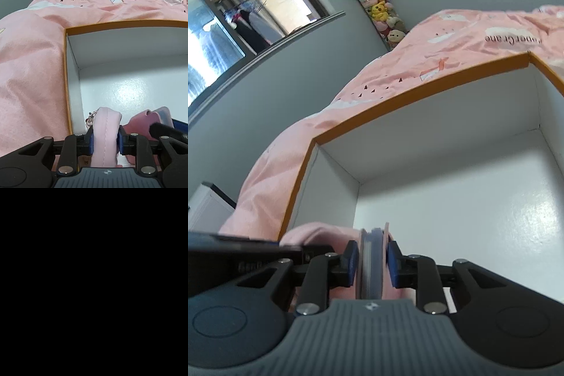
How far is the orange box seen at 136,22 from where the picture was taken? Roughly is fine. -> 20 cm, roughly.
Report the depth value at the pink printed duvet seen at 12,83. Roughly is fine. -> Its depth is about 16 cm.
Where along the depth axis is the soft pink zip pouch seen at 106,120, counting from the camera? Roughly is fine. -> I'd say 13 cm.
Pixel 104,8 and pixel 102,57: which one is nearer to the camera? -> Pixel 102,57 sits closer.
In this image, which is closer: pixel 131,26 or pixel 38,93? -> Pixel 38,93, by the look of it.
